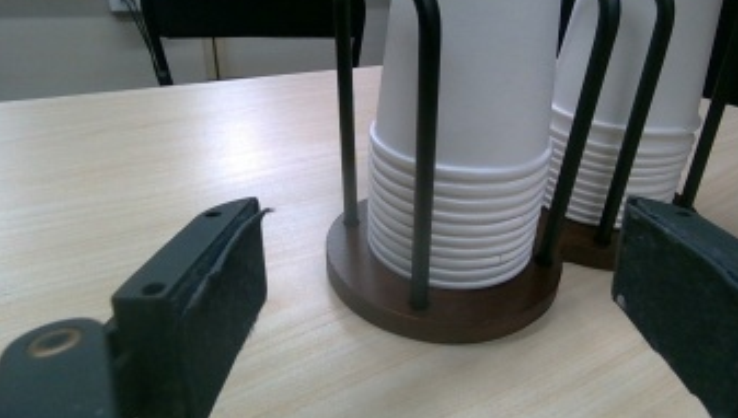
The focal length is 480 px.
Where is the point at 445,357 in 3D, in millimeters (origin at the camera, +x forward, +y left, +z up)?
(176, -29, -55)

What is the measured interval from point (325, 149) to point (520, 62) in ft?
0.682

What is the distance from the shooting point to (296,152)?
339 mm

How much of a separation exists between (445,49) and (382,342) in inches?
4.30

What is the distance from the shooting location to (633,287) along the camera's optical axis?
86mm

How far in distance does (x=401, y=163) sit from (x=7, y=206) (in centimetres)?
22.6

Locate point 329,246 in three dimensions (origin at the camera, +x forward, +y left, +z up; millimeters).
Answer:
(217, 17, -17)

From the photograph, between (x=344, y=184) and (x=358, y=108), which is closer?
(x=344, y=184)

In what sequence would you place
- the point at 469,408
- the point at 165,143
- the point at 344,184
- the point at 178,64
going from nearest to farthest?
the point at 469,408
the point at 344,184
the point at 165,143
the point at 178,64

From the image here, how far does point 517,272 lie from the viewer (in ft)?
0.653

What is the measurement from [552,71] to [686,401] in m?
0.124

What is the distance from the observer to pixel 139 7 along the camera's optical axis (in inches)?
51.57

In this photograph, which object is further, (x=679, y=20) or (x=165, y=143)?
(x=165, y=143)

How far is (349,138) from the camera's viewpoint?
21.1cm

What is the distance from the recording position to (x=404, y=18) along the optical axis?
0.160 metres

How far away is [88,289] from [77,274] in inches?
0.55

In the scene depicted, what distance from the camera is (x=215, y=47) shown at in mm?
1453

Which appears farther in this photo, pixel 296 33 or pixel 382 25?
pixel 382 25

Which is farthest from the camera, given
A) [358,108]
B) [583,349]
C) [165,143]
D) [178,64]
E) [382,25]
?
[382,25]

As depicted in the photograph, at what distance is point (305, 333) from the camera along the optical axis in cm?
18.7

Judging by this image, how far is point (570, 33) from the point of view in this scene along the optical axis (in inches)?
8.86

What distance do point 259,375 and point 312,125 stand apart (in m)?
0.251

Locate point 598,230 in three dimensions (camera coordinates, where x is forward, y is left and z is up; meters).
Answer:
(0.220, -0.109, -0.010)
